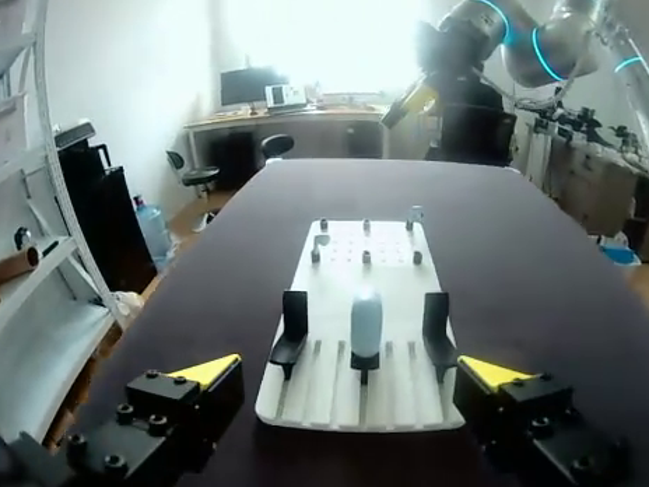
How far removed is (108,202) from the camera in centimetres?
121.5

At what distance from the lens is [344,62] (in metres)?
2.03

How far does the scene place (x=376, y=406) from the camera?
184 mm

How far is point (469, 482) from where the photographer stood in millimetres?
126

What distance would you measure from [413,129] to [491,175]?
175.3 centimetres

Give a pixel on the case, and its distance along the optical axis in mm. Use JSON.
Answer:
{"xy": [365, 322], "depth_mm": 195}

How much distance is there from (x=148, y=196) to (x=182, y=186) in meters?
0.40

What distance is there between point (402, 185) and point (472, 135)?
1.15m

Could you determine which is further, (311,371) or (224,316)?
(224,316)

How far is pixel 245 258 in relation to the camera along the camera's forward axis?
37.6cm

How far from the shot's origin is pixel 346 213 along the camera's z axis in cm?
46.7

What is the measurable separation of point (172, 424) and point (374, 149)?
2.25 metres

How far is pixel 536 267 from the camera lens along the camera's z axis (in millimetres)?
311

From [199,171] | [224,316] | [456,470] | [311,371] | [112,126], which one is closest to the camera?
[456,470]

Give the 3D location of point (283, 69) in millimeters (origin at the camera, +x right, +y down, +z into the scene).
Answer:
(-411, -1620, 2386)

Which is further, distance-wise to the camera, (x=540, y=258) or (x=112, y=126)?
(x=112, y=126)

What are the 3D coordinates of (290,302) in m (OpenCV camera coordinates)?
(-0.029, 0.049, 0.242)

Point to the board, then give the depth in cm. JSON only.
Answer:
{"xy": [362, 406], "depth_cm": 18.5}

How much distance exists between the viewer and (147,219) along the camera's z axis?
1521 millimetres
